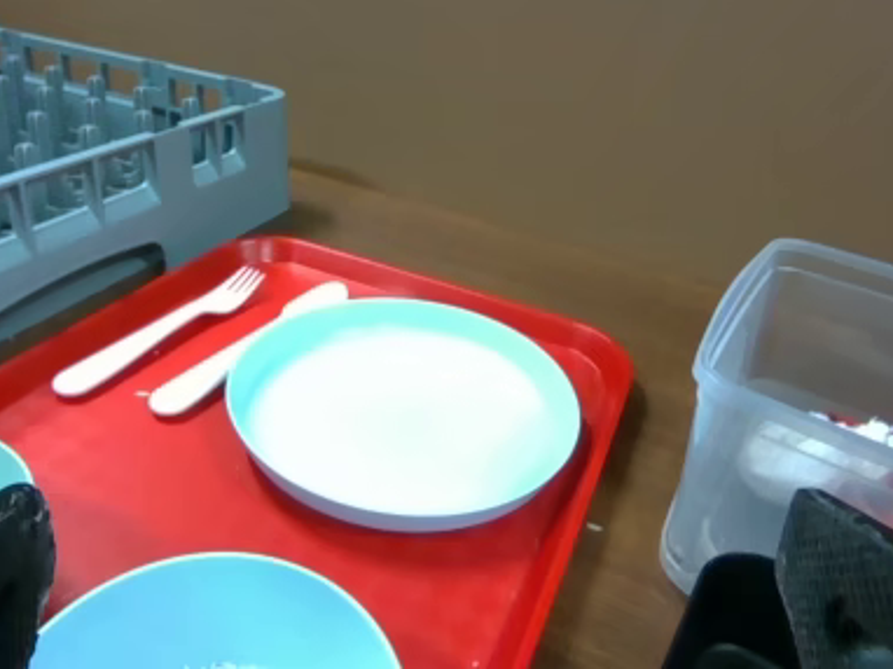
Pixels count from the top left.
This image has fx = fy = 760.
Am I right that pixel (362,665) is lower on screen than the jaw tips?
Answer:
yes
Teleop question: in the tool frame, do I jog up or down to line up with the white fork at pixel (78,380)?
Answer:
down
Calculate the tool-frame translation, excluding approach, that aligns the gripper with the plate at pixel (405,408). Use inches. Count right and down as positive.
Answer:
-0.3, 7.1
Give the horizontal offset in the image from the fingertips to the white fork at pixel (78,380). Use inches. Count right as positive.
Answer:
-7.2
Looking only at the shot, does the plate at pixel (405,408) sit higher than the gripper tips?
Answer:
yes
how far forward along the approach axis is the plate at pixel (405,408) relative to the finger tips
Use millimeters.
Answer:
268
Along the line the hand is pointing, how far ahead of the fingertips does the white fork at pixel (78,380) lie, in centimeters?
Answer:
26.5
